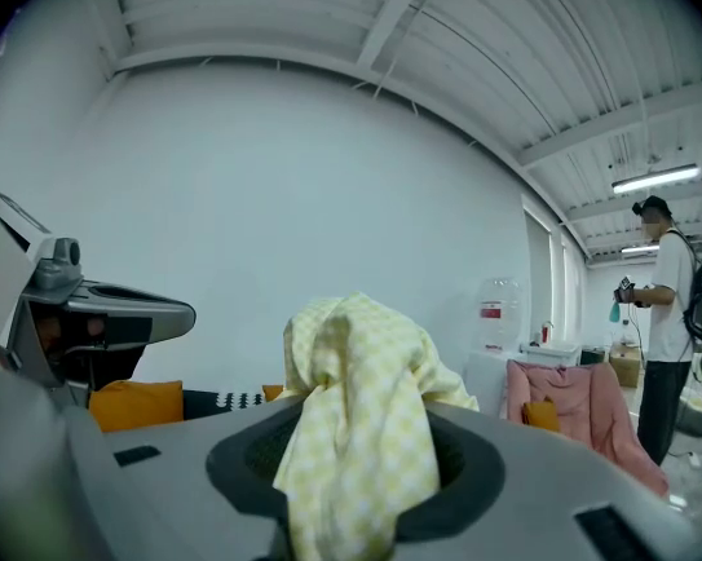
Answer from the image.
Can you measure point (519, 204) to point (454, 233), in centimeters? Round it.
131 cm
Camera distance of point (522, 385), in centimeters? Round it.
59 cm
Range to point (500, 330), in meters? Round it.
0.91 m
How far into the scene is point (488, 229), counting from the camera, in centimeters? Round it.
138 cm
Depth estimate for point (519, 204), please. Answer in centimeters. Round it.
166 cm
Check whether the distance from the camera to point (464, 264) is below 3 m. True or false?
true
